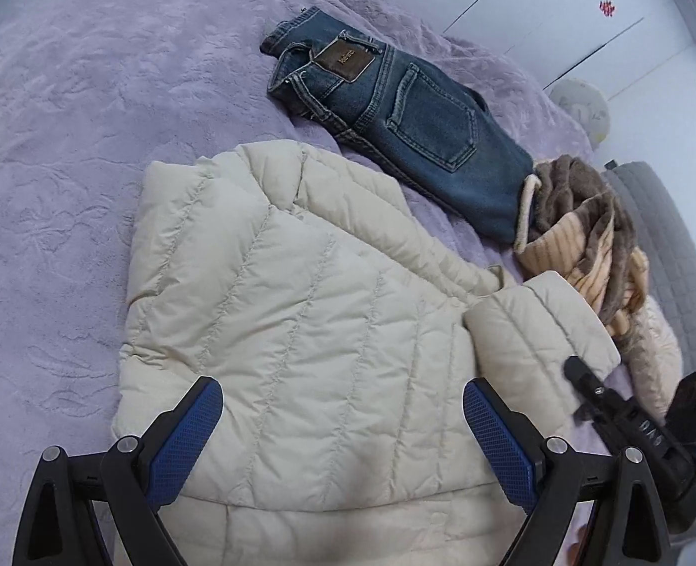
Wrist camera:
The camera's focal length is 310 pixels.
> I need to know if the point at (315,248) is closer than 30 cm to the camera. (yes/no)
Yes.
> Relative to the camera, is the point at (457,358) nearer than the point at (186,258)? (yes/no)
No.
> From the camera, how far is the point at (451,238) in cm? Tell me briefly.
32.5 cm, roughly.
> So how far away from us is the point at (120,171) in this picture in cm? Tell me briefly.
Roughly 15.4 cm.
